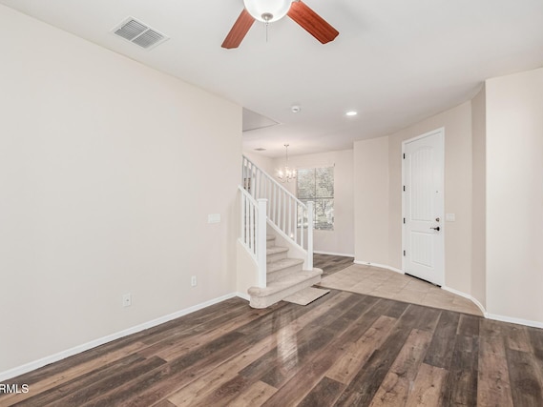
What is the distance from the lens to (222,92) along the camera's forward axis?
3.68 meters

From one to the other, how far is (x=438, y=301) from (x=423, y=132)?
2.75m

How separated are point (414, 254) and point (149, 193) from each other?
177 inches

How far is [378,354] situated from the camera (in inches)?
97.5

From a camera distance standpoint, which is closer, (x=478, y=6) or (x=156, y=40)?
(x=478, y=6)

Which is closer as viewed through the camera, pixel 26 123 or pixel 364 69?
pixel 26 123

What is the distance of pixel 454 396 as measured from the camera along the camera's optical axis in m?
1.91

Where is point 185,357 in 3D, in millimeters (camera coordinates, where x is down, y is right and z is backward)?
(1321, -736, -2385)

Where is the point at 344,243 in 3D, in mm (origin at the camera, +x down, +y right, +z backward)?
(1031, 1861, -7256)

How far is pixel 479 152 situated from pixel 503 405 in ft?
9.32

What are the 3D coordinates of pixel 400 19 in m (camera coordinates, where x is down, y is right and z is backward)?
(-1.46, 1.02, -2.25)

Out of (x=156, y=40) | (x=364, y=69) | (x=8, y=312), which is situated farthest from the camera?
(x=364, y=69)

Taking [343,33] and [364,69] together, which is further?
[364,69]

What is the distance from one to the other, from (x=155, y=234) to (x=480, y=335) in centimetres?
352

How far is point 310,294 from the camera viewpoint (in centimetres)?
412

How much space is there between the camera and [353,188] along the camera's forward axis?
7033 millimetres

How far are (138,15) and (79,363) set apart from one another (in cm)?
285

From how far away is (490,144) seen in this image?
3.26 m

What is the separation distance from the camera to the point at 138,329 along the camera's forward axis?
288cm

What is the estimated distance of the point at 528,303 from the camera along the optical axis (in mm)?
3072

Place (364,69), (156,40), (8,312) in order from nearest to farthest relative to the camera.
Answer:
(8,312)
(156,40)
(364,69)

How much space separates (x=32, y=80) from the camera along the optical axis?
2215mm

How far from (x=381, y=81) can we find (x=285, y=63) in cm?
123
